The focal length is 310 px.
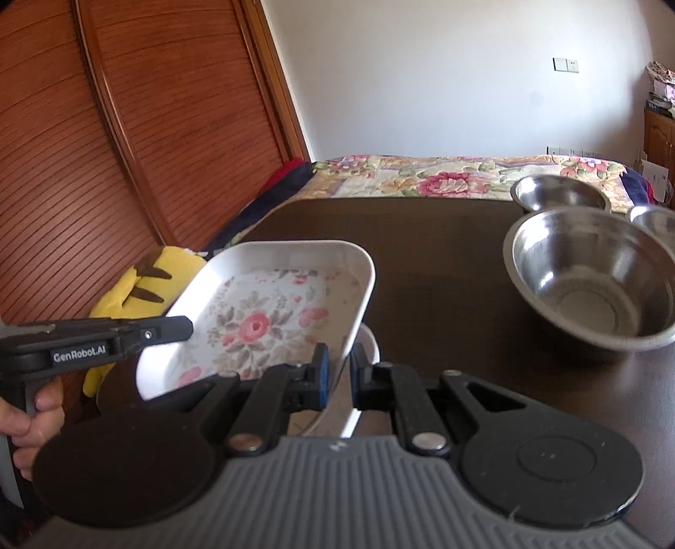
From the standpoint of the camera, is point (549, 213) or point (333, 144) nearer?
point (549, 213)

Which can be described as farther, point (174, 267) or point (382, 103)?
point (382, 103)

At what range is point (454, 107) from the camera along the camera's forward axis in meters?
1.657

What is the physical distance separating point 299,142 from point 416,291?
7.243ft

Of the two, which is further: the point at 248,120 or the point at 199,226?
the point at 248,120

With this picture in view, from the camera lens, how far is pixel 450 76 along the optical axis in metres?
1.536

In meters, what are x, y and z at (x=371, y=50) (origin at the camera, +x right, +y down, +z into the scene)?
(0.197, -1.470, 1.617)

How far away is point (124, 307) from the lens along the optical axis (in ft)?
1.886

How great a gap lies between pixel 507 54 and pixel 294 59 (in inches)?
57.23

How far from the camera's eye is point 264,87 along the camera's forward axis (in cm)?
109.8

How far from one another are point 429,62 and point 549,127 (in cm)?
84.4

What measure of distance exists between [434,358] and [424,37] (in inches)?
78.39

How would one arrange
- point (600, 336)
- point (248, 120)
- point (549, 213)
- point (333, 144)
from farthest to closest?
1. point (333, 144)
2. point (248, 120)
3. point (549, 213)
4. point (600, 336)

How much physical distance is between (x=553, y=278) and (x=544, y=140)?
6.144 feet

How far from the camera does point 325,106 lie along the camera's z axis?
2016mm

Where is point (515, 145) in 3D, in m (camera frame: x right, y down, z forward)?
(1.105, -0.842, 1.621)

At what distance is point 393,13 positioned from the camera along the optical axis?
4.543 feet

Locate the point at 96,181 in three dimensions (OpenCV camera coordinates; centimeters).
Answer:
(-66.2, -26.4, 62.7)

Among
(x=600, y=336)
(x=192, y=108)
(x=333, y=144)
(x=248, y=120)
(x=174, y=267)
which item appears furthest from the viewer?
(x=333, y=144)

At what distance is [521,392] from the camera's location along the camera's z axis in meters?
0.176

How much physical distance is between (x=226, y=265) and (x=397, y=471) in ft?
0.628

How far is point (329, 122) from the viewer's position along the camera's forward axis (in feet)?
6.878

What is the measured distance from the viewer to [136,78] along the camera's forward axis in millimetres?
632
